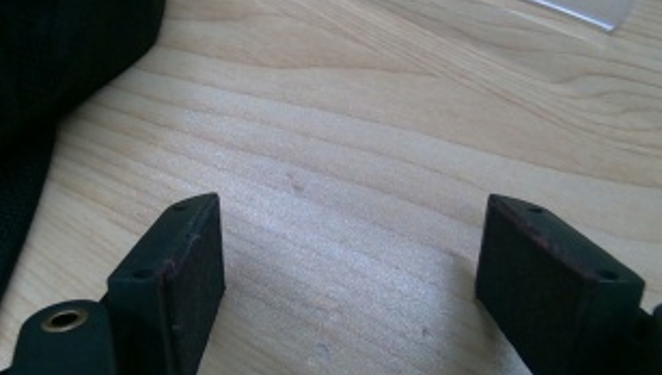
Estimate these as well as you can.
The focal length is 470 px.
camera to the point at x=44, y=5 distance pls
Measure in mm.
109 mm from the camera.
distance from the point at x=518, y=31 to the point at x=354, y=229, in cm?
The distance is about 9.5 cm.
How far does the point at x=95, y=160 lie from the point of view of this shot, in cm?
Looks like 13.0 cm.
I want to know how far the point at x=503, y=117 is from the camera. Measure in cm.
Estimated at 14.4 cm.
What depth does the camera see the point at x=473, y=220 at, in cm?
The point at x=473, y=220 sits about 12.5 cm away.
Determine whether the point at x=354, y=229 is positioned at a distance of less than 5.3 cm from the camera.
No
